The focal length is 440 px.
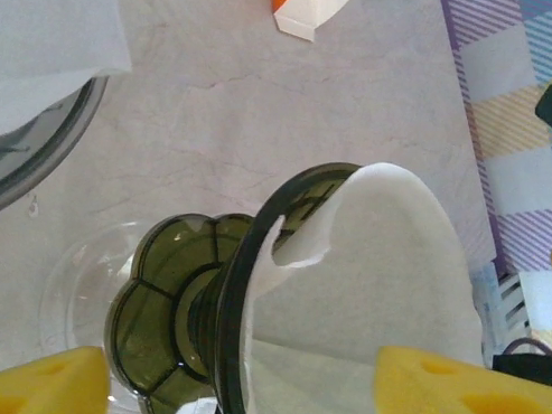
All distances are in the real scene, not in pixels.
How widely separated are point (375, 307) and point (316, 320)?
0.023 meters

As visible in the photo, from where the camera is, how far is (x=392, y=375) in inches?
3.39

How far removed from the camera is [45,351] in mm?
223

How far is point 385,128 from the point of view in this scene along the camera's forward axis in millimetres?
489

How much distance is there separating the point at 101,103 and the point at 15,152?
0.649 ft

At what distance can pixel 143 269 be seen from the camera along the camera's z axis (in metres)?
0.154

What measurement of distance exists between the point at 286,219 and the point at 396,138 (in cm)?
41.8

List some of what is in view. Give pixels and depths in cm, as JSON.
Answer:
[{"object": "filter", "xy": [379, 270], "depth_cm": 15.7}, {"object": "dripper", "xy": [160, 314], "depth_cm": 15.8}]

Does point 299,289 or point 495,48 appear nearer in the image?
point 299,289

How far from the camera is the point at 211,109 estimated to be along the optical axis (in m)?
0.324

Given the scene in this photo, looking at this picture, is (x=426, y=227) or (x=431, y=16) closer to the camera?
(x=426, y=227)

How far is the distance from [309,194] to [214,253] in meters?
0.066

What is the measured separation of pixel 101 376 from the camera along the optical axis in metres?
0.086

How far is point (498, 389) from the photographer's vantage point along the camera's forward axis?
0.242 ft

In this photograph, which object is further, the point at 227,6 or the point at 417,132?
the point at 417,132

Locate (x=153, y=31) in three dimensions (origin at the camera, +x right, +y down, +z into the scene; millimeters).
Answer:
(-85, -122, 299)

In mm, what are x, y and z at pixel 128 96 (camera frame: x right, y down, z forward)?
(-96, -72, 278)

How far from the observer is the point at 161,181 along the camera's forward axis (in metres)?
0.287
